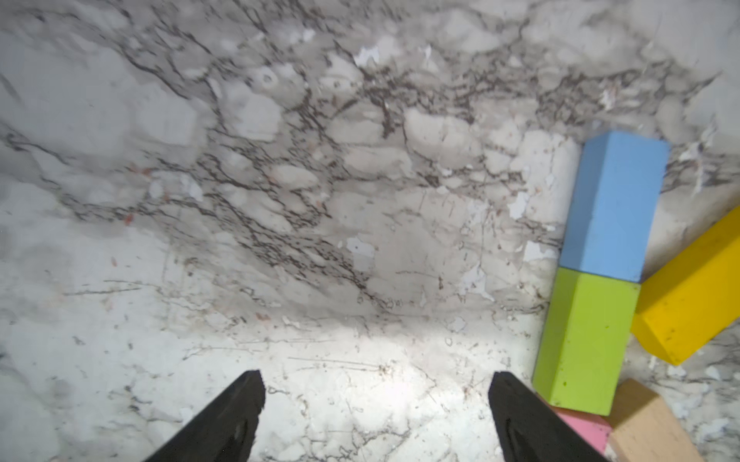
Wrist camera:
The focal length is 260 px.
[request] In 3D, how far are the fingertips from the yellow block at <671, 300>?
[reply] 5.6 inches
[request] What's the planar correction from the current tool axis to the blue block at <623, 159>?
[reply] 4.4 inches right, then 2.5 inches up
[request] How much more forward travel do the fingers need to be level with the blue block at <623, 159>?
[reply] 2.2 inches
